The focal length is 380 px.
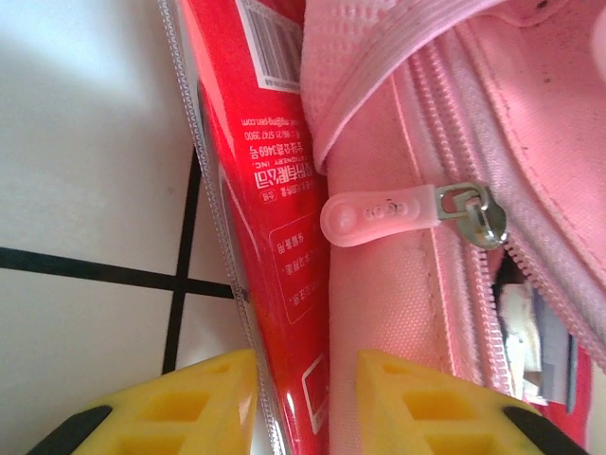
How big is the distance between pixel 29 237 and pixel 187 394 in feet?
0.147

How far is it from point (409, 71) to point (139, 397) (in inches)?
3.52

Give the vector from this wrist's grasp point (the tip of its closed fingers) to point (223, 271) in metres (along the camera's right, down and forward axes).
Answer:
(-0.024, -0.022, 0.017)

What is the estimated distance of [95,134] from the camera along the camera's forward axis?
8.7 cm

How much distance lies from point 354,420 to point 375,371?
0.084ft

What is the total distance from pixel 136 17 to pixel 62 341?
0.083 metres

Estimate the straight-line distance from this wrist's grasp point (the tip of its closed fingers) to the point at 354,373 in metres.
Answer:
0.012

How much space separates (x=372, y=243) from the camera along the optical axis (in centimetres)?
9.1

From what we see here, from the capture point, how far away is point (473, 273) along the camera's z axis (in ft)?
0.272

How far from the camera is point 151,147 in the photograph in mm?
98

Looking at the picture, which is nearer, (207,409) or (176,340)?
(207,409)

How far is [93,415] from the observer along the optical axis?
0.063m

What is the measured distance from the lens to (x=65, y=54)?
0.278 ft

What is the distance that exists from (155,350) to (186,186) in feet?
0.144

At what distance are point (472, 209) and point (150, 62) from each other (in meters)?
0.091

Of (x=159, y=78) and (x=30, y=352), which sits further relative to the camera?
(x=159, y=78)

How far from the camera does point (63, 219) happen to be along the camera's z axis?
8.0 cm

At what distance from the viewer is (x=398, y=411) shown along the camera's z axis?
2.49 inches

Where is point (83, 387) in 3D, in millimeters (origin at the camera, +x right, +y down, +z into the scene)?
(-46, 34, 79)

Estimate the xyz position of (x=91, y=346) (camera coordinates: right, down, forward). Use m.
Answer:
(-0.046, 0.025, 0.081)

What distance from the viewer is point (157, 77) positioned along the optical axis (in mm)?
102

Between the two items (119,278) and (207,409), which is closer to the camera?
(207,409)

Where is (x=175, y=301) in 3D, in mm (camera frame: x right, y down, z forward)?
(-33, 19, 97)

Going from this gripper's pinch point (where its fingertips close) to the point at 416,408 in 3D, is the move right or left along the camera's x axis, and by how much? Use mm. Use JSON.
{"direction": "right", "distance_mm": 21}
